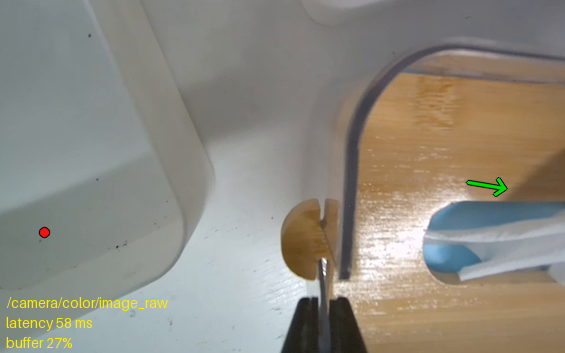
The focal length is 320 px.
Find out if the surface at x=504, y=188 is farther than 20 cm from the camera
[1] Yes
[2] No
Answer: 2
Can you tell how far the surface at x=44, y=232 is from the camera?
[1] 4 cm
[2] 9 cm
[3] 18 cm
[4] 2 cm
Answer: 3
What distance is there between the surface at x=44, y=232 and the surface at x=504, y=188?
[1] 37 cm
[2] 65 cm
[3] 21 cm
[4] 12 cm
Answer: 3
